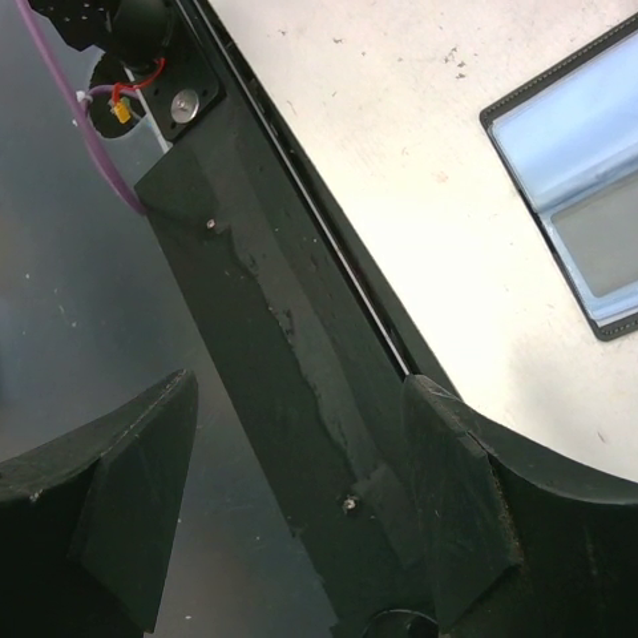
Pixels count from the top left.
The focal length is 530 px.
left/right shift for the card holder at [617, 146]:
Right by 0.176 meters.
measured depth of the card holder:
0.291 meters.
